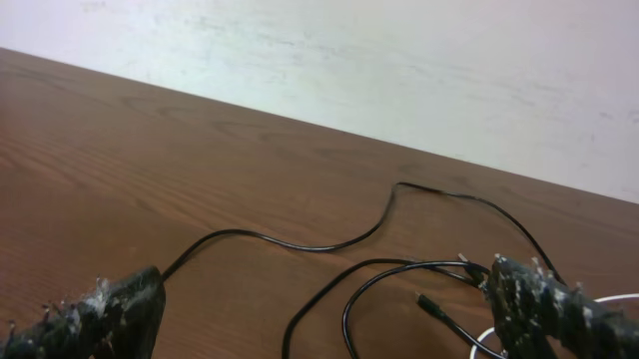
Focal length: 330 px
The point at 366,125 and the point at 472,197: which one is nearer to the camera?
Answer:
the point at 472,197
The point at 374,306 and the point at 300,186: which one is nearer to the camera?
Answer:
the point at 374,306
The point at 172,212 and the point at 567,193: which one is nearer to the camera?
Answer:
the point at 172,212
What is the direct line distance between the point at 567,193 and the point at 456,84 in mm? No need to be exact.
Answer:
260 mm
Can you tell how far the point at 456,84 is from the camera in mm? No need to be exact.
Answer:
515 mm
